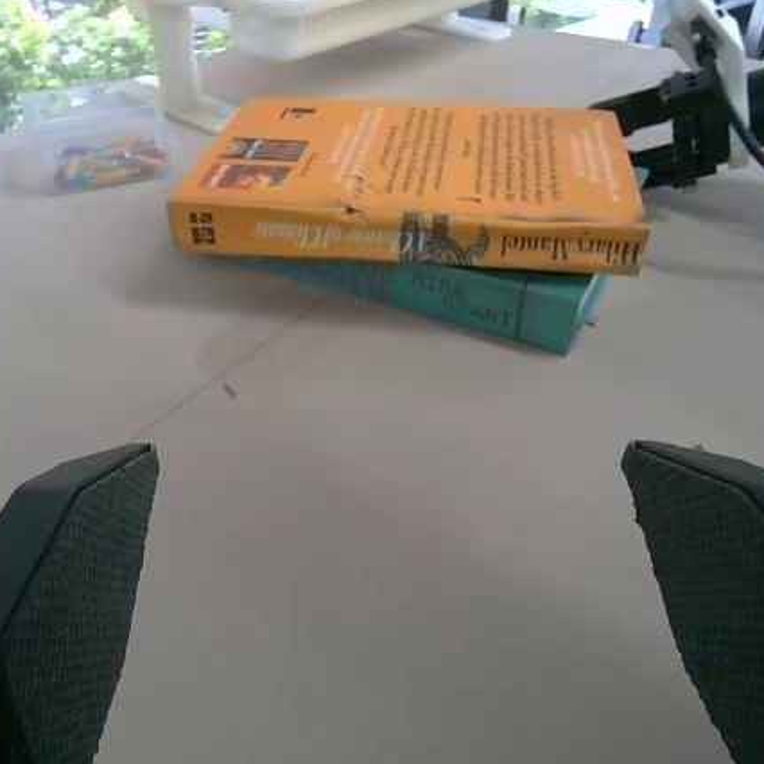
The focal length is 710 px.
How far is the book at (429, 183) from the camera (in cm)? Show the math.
True size ~ 23.4 cm
Endpoints: (188, 172), (640, 194)
Size in pixels = sqrt((640 - 188)**2 + (194 - 172)**2) = 453 px
Distance from the camera = focal length * true size / size in pixels = 710 * 23.4 / 453 = 36.7 cm
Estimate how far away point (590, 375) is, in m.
0.33
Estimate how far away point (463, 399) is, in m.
0.32
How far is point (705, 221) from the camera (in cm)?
42.5
